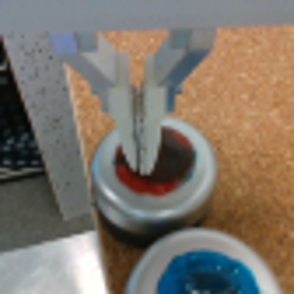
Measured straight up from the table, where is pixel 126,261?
0 mm
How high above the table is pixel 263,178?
0 mm
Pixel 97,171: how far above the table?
35 mm
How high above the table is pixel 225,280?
44 mm
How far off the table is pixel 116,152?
40 mm
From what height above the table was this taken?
195 mm
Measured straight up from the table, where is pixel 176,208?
35 mm
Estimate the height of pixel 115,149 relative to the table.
40 mm
